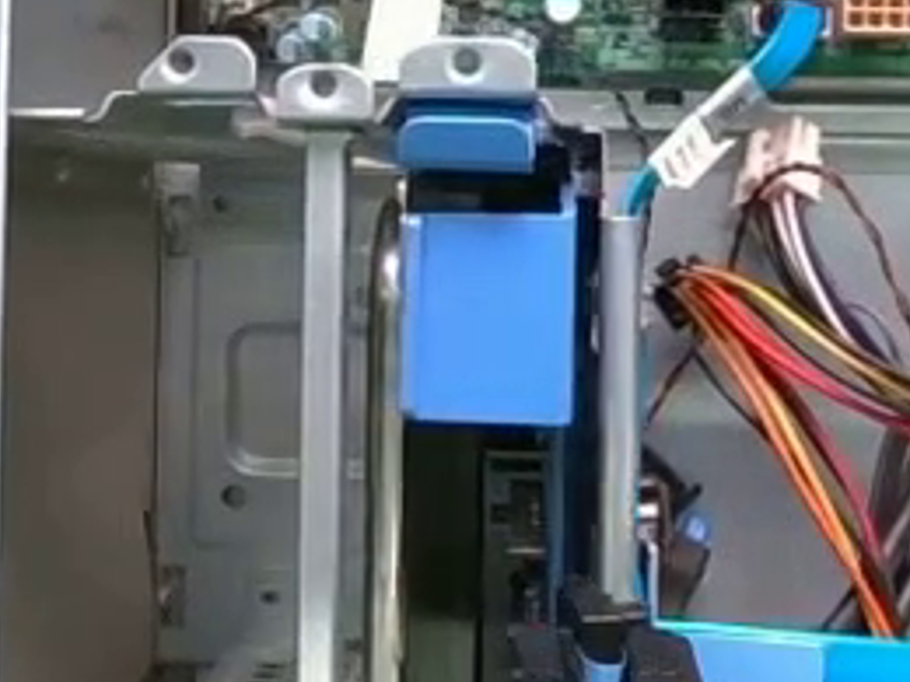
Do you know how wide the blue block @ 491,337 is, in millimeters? I'd say 21 millimeters.
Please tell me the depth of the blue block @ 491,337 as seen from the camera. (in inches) It's about 6.8 inches away.
